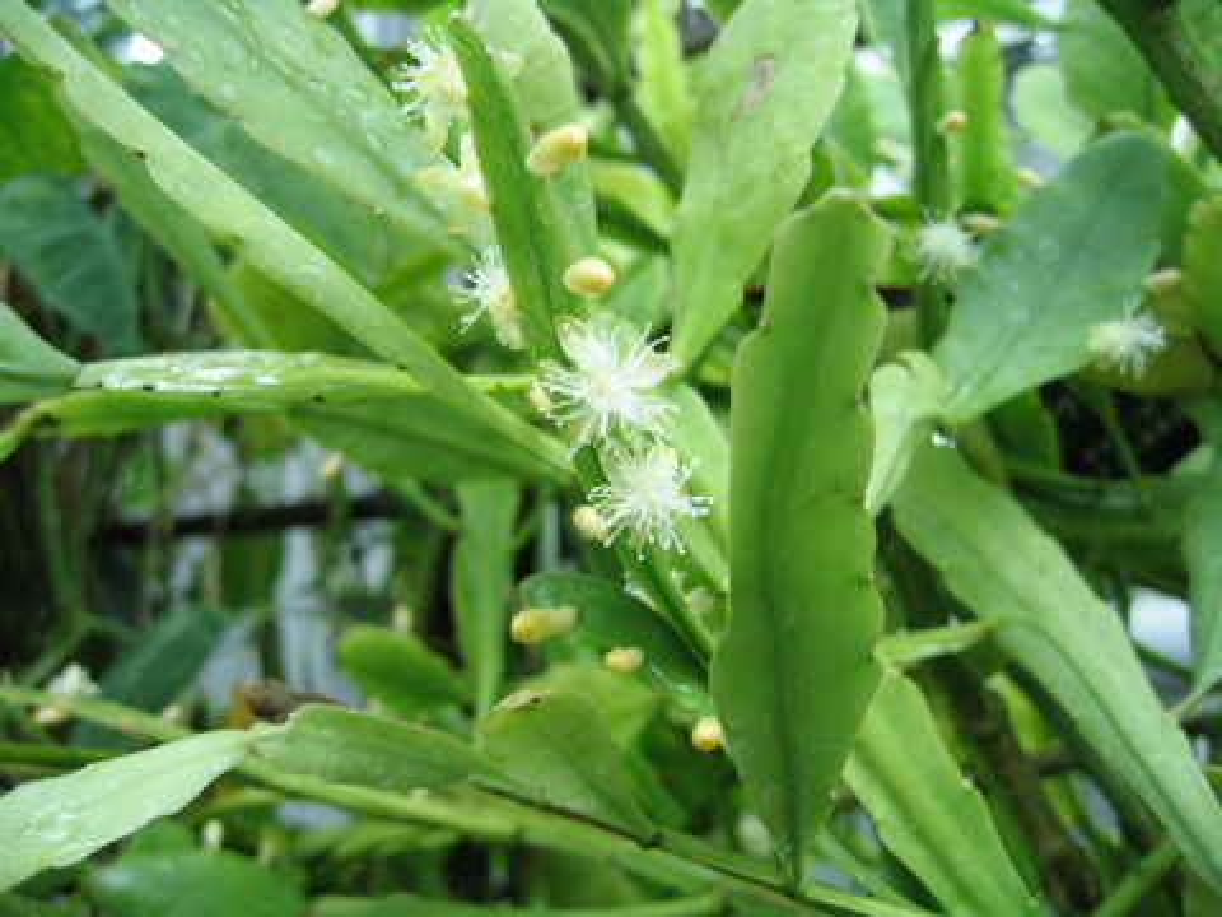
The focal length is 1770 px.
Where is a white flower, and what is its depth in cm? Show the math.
Position in the image: (607, 385)
Endpoints: (558, 332), (663, 434)
Size in the image = √((663 - 558)² + (434 - 332)²) = 146 px
Physical size ≈ 1.9 cm
Depth = focal length × physical size / size in the image = 1770 × 1.9 / 146 = 23.0 cm
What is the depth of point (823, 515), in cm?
20.9
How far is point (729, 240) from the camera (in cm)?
25.0
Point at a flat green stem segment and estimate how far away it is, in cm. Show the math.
Position in the image: (803, 523)
Endpoints: (793, 880), (833, 192)
Size in the image = √((833 - 793)² + (880 - 192)²) = 689 px
Physical size ≈ 8.1 cm
Depth = focal length × physical size / size in the image = 1770 × 8.1 / 689 = 20.8 cm
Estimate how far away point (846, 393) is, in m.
0.202
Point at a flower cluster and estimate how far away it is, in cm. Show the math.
Position in the image: (622, 429)
Endpoints: (584, 322), (663, 548)
Size in the image = √((663 - 584)² + (548 - 322)²) = 239 px
Physical size ≈ 3.1 cm
Depth = focal length × physical size / size in the image = 1770 × 3.1 / 239 = 23.0 cm
